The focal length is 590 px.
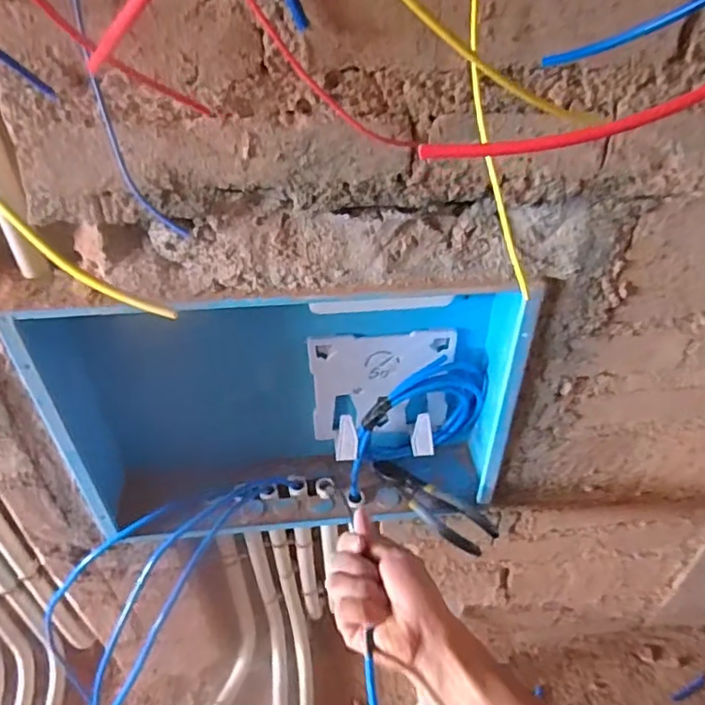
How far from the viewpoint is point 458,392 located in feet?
2.089

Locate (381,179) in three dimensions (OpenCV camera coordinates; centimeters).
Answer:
(1.9, -11.0, 38.2)

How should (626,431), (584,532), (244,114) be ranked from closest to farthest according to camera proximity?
(244,114)
(626,431)
(584,532)

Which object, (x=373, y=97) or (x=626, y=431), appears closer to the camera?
(x=373, y=97)

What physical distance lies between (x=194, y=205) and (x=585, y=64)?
250 mm

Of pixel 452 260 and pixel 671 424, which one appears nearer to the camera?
pixel 452 260

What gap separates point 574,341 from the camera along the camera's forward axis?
0.493 m

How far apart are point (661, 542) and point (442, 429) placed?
12.99 inches

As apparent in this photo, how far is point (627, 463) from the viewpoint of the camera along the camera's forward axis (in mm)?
616

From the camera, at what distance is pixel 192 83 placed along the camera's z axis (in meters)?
0.336

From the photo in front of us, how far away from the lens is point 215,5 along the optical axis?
1.032 ft

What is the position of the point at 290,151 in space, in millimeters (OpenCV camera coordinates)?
(-38, -123, 366)

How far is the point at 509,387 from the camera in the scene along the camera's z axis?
51.3 cm

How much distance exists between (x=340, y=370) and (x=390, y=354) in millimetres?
54

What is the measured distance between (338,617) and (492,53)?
43.4cm

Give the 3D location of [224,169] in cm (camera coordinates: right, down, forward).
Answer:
(-7.9, -11.3, 37.0)

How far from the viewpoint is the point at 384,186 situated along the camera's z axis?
1.263 ft

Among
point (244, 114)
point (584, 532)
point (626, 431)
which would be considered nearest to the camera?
point (244, 114)

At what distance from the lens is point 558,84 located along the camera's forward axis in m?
0.356

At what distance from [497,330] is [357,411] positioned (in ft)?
0.560

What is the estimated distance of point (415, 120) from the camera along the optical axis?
0.362 m

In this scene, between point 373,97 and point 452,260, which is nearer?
point 373,97

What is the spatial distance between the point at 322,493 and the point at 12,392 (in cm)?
32.5
